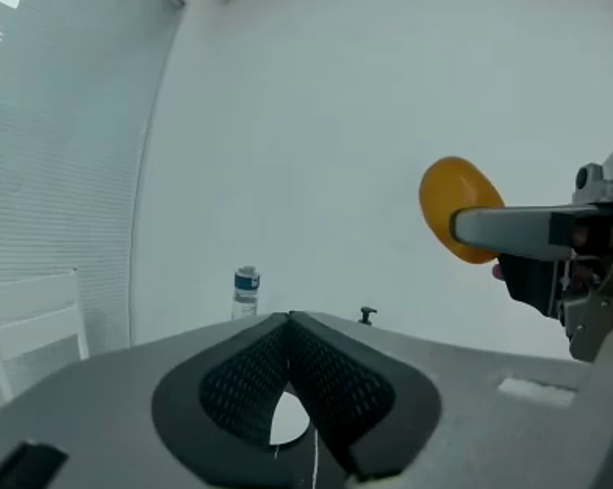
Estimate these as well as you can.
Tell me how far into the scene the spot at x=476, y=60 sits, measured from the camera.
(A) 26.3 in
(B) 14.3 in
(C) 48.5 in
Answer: A
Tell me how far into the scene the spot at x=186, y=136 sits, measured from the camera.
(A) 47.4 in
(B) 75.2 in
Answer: A
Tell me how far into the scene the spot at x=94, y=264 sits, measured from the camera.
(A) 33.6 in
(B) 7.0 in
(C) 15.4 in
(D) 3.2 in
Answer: A
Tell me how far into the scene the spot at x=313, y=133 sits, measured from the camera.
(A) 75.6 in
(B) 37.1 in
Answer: B
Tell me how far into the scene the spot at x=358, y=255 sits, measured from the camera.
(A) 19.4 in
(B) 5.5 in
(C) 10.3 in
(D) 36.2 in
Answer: D
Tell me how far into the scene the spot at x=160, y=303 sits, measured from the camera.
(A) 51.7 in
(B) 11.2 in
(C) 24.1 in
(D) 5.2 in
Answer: A
